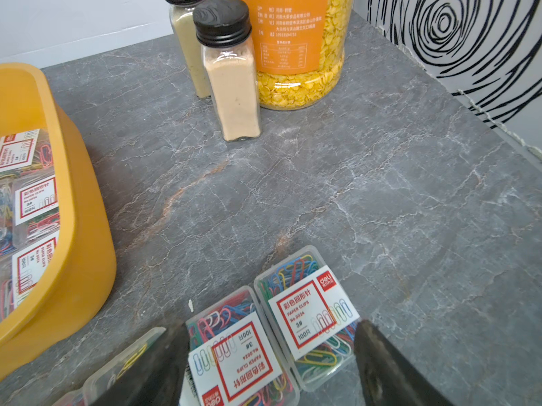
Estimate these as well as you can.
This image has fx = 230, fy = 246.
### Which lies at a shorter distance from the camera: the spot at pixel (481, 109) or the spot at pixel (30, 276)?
spot at pixel (30, 276)

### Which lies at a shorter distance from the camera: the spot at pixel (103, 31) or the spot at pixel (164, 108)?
spot at pixel (164, 108)

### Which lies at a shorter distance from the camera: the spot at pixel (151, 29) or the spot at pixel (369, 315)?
spot at pixel (369, 315)

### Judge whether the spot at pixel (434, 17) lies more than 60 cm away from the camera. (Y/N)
N.

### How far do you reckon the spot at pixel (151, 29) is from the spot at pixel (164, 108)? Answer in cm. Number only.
20.0

